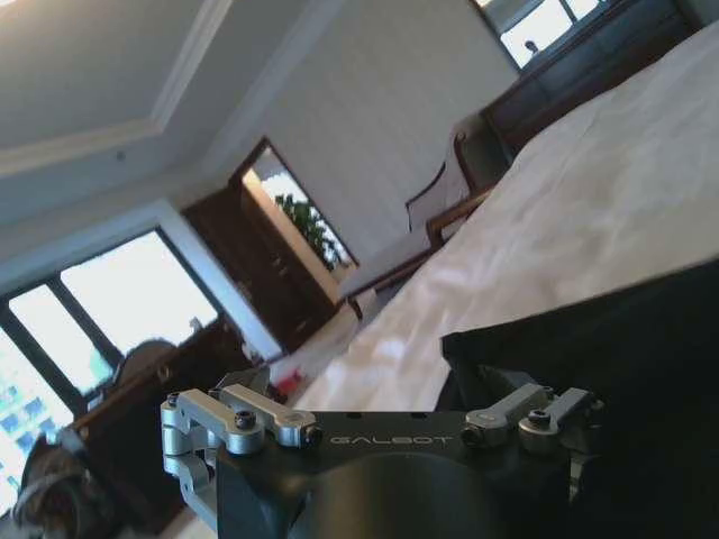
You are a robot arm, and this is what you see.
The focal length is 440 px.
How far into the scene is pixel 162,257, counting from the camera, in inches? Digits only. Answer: 188
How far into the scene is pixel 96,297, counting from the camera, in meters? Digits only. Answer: 4.24
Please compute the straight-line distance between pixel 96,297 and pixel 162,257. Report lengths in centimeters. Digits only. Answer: 79
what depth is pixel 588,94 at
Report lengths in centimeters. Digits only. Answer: 261
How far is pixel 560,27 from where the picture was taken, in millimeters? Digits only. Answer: 2905
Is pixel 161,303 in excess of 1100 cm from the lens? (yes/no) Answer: no
